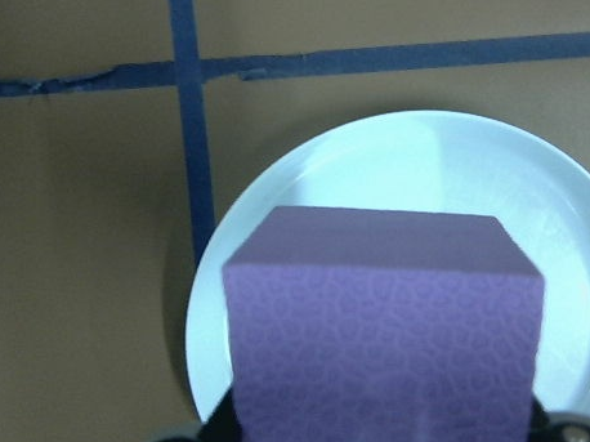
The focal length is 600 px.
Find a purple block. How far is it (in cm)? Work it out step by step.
Location: (385, 326)
Opposite edges: (229, 340), (537, 340)
Span in the image = 537 - 229 = 308 px
Real span ≈ 5.7 cm
Distance from the camera = focal length · real span / span in the image = 600 · 5.7 / 308 = 11.1 cm
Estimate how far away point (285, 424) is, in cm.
11.7
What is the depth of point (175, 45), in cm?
24.3
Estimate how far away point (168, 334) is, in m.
0.26
